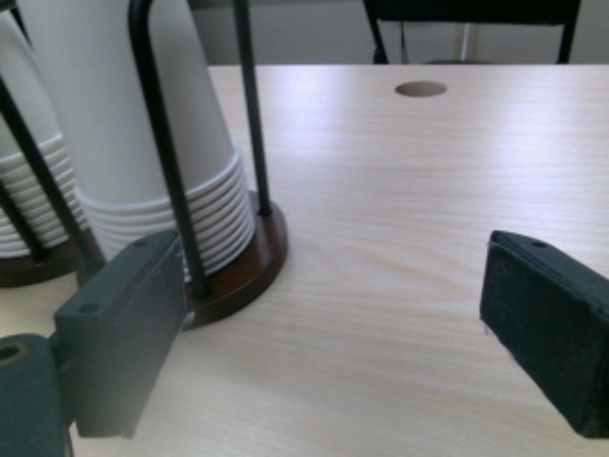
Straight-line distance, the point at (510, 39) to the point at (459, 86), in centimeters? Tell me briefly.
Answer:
roughly 116.8 centimeters
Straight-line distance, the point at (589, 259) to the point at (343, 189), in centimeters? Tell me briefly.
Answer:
roughly 13.4 centimeters
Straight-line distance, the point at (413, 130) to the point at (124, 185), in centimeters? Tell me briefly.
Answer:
roughly 23.8 centimeters
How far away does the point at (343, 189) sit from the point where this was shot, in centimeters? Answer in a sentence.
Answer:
I'd estimate 26.3 centimeters.
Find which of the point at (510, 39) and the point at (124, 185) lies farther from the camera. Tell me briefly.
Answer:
Farther: the point at (510, 39)
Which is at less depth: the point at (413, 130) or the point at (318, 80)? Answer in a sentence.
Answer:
That would be the point at (413, 130).
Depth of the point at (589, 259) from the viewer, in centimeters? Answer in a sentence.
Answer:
It's 19.3 centimeters away.
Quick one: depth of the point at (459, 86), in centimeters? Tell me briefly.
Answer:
Looks like 39.7 centimeters.
